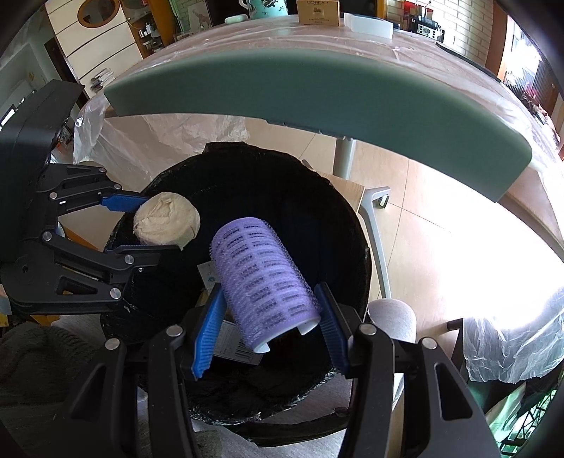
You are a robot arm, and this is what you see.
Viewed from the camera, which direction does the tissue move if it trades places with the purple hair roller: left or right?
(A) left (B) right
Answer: B
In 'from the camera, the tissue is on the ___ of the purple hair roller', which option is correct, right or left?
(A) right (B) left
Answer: B
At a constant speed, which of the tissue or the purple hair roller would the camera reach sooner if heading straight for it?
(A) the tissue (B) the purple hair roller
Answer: B
